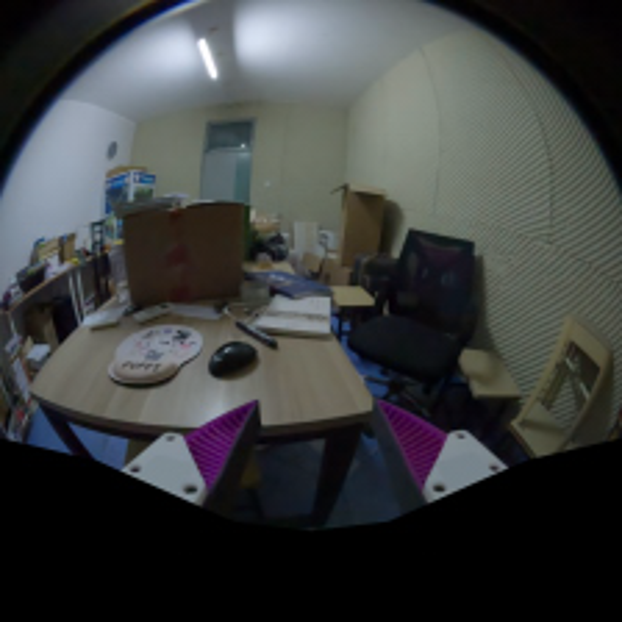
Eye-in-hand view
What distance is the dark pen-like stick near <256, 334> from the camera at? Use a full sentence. From the viewpoint of this photo, the dark pen-like stick near <256, 334> is 21.5 in away.
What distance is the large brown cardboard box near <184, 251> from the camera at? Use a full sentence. From the viewpoint of this photo, the large brown cardboard box near <184, 251> is 26.7 in away.
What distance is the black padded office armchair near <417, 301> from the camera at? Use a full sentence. From the viewpoint of this photo, the black padded office armchair near <417, 301> is 53.6 in away.
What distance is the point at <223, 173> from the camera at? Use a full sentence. From the viewpoint of this photo, the point at <223, 173> is 133.1 in away.
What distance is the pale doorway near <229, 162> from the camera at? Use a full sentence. From the viewpoint of this photo, the pale doorway near <229, 162> is 131.1 in away.
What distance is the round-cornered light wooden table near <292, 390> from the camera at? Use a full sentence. From the viewpoint of this photo, the round-cornered light wooden table near <292, 390> is 15.6 in away.
